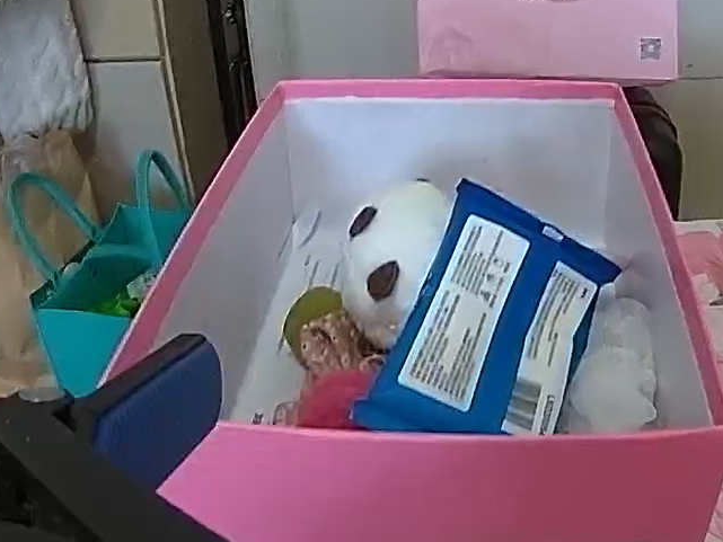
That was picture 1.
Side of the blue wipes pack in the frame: right.
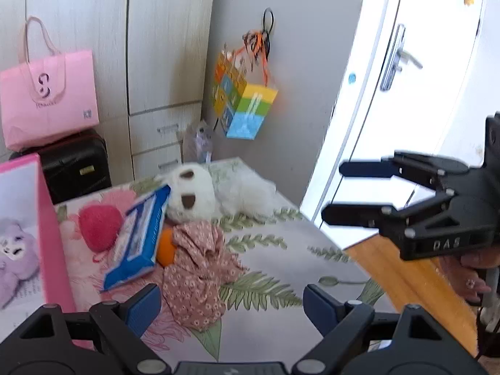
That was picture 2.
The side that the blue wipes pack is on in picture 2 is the left.
